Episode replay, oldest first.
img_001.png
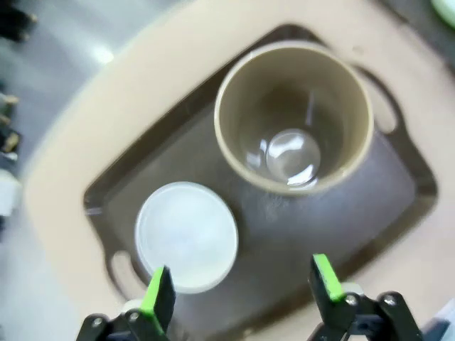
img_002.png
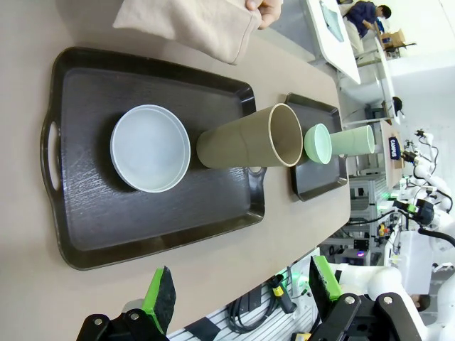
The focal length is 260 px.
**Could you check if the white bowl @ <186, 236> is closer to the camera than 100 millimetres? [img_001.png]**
No.

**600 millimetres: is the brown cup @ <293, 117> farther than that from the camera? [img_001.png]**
No.

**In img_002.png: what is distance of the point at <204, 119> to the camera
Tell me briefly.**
The point at <204, 119> sits 492 millimetres from the camera.

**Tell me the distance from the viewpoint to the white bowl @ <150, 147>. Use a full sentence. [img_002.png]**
The estimated depth of the white bowl @ <150, 147> from the camera is 365 millimetres.

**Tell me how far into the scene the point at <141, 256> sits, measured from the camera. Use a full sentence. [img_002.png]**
As far as I can tell, the point at <141, 256> is 352 millimetres from the camera.

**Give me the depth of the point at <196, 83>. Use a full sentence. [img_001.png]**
The point at <196, 83> lies at roughly 303 millimetres from the camera.

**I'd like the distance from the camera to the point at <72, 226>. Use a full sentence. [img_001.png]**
From where the picture was taken, the point at <72, 226> is about 313 millimetres away.

